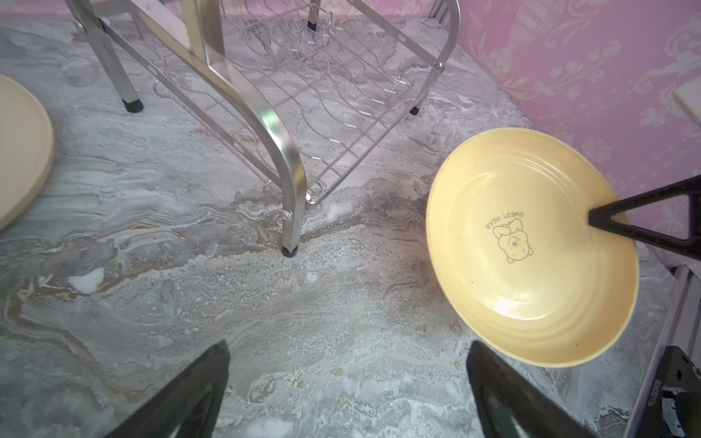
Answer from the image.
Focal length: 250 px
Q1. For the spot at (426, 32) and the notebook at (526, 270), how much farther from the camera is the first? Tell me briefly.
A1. I can't see the notebook here.

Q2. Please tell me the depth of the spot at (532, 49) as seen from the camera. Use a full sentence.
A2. The camera is separated from the spot at (532, 49) by 21 inches.

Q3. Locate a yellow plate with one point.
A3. (531, 246)

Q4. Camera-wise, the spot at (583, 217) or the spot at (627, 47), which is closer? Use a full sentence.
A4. Looking at the spot at (583, 217) and the spot at (627, 47), the camera sits closer to the spot at (583, 217).

